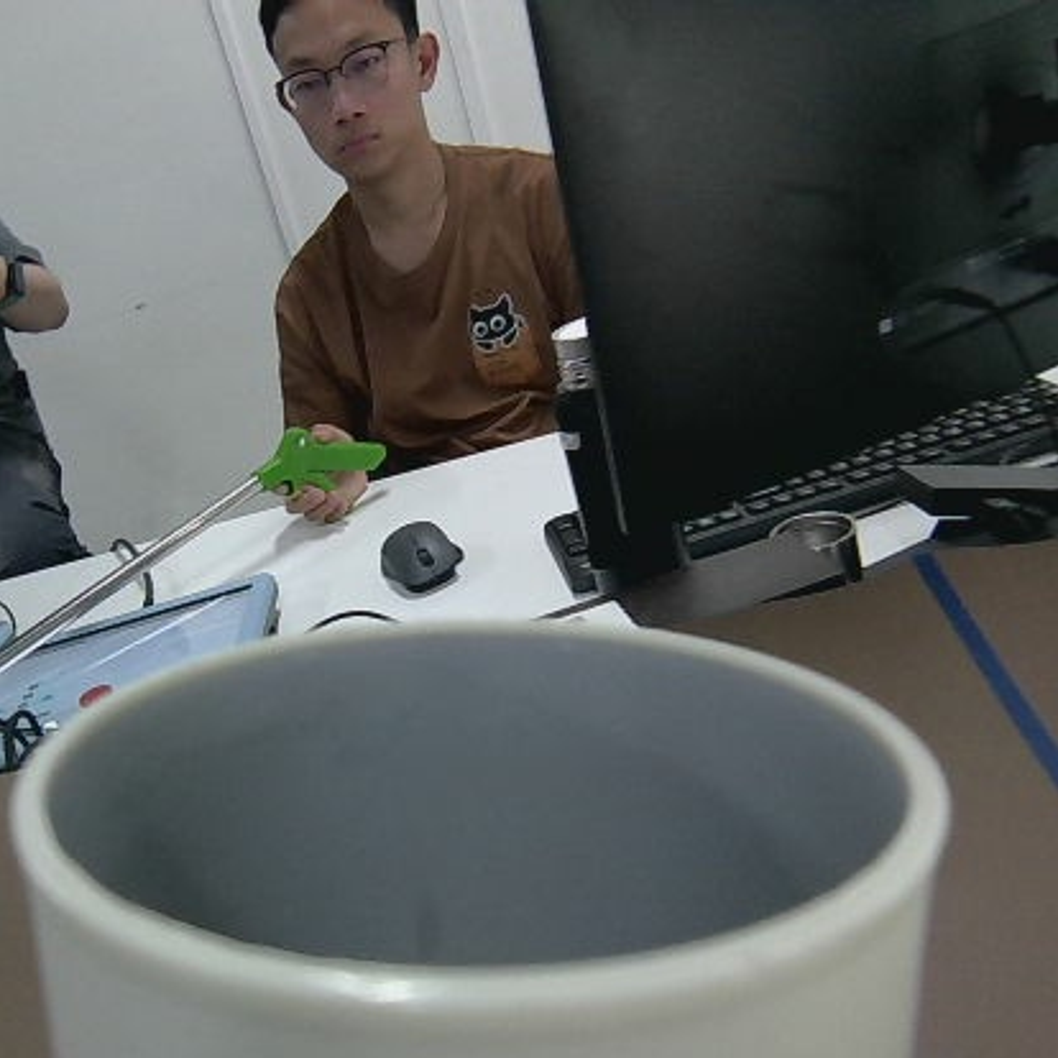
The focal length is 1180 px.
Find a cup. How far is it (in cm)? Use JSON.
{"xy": [486, 921], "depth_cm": 16.8}
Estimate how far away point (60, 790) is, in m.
0.129
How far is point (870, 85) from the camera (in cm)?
63.0
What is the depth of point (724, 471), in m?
0.700
